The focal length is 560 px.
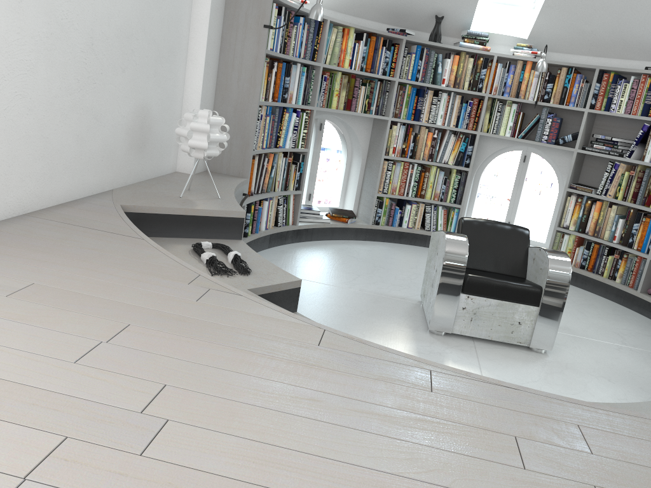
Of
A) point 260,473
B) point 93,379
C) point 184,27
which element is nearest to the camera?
point 260,473

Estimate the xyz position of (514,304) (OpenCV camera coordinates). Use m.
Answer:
(1.22, 0.50, 3.65)

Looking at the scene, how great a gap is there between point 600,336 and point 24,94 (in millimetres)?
4044

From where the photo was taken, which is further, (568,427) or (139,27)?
(139,27)

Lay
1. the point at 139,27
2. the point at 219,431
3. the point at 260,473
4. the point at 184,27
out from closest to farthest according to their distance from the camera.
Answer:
the point at 260,473 < the point at 219,431 < the point at 139,27 < the point at 184,27

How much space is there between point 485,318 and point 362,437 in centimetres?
257

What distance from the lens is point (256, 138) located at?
4.40m

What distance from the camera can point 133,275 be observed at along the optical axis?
2033 mm

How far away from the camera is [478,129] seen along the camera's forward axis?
18.7 ft

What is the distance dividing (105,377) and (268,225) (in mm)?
3636

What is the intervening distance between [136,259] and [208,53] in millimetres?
2241

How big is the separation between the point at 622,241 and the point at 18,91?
490cm

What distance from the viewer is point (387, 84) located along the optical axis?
218 inches

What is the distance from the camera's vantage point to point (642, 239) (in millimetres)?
4963

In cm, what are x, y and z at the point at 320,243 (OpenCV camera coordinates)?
(-5, 16, 548)

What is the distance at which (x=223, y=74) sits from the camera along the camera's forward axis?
13.8 ft

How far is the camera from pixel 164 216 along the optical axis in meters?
3.08

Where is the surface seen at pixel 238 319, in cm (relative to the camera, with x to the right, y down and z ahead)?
(-28, 30, 181)

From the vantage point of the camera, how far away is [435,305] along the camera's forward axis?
367 cm

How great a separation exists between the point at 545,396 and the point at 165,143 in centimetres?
302

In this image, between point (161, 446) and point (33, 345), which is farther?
point (33, 345)

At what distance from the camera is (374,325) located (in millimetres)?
3724
